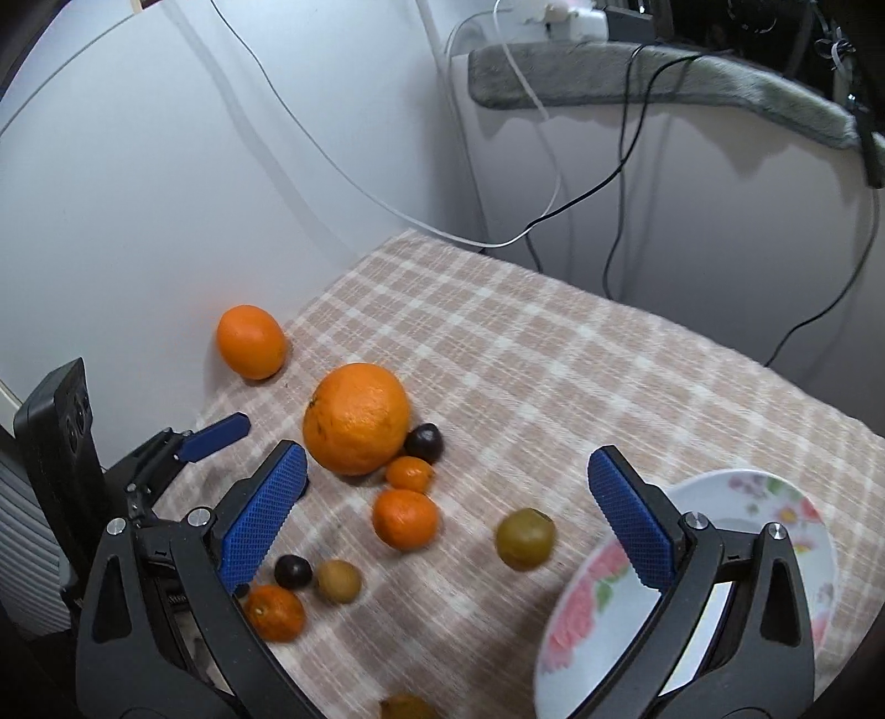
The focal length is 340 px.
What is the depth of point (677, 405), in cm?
18.3
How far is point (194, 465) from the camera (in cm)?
24.1
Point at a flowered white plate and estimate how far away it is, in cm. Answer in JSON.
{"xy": [603, 605], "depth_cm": 11.2}
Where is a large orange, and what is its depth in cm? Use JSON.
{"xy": [354, 428], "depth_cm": 17.7}
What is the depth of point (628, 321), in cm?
23.3
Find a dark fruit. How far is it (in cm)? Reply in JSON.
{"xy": [425, 443], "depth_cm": 20.1}
